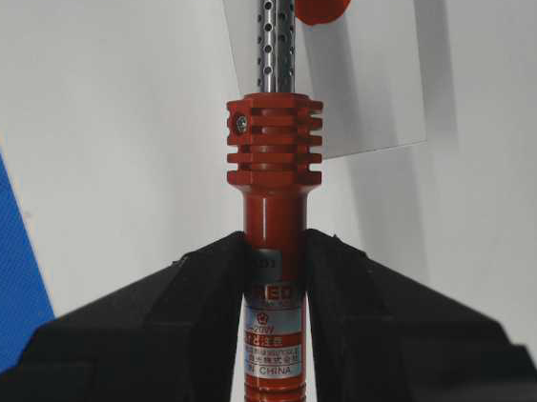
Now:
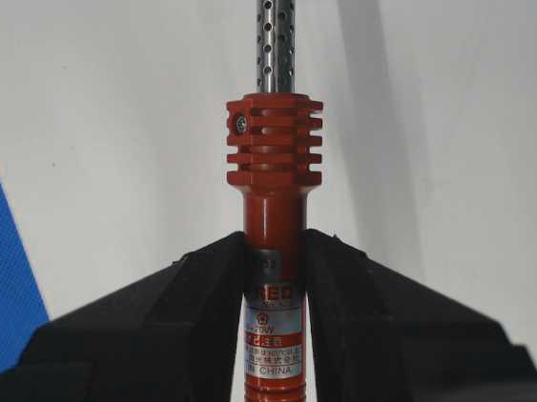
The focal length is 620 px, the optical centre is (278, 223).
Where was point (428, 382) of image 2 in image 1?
on the gripper
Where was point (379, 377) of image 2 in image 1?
on the gripper
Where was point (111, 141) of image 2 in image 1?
hidden
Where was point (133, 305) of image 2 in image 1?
on the gripper
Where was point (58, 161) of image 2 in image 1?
hidden
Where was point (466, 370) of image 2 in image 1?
on the gripper
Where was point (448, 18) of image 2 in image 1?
[478, 192]
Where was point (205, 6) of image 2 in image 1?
hidden
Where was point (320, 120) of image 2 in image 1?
on the gripper
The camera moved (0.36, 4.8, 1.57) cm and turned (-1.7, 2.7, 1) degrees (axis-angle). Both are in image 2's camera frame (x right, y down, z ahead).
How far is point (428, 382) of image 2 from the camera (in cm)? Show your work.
Same point in image 1: it moves with the camera, so can't triangulate
Depth ~ 7.5 cm
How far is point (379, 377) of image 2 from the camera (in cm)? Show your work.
Same point in image 1: it moves with the camera, so can't triangulate
Depth ~ 7.7 cm
